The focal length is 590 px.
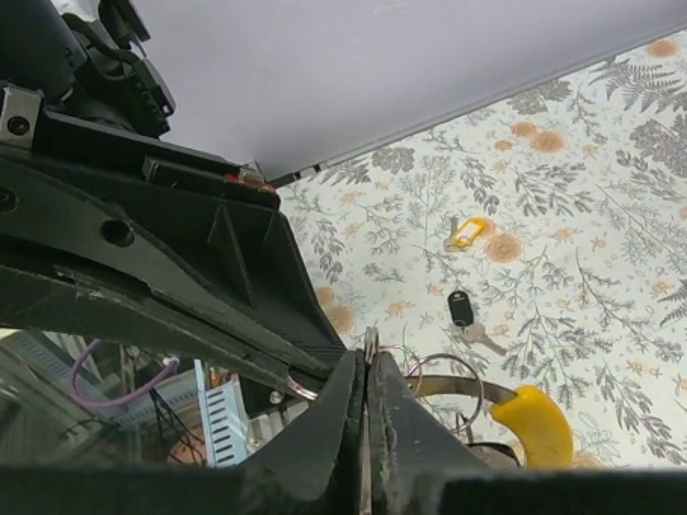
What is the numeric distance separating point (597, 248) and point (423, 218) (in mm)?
201

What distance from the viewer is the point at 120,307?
0.608 feet

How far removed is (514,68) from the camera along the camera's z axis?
87.1 cm

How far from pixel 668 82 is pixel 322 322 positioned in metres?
0.750

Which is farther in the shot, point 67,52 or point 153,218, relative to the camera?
point 67,52

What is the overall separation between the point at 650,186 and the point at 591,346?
22.5cm

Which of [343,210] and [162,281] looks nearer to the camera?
[162,281]

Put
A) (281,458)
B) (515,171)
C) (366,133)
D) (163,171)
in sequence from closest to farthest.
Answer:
(281,458) < (163,171) < (515,171) < (366,133)

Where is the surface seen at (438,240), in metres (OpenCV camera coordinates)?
(0.110, -0.019, 0.682)

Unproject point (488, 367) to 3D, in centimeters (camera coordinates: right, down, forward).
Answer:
(14.0, 10.7, 56.1)

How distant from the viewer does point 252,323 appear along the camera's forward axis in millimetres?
177

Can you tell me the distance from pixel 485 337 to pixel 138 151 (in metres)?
0.447

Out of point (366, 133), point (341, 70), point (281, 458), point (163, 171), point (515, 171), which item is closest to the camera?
point (281, 458)

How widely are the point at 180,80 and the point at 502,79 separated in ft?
1.497

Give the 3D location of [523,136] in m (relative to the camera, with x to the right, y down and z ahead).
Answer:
(0.232, -0.155, 0.758)

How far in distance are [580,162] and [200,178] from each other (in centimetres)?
60.6

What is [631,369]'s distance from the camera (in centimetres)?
52.2

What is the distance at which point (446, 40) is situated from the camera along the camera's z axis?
0.814 meters

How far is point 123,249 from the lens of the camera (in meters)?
0.179

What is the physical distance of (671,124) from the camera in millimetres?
706

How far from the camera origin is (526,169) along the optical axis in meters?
0.718

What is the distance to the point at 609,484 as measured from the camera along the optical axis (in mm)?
32

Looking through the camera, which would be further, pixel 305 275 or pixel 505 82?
pixel 505 82
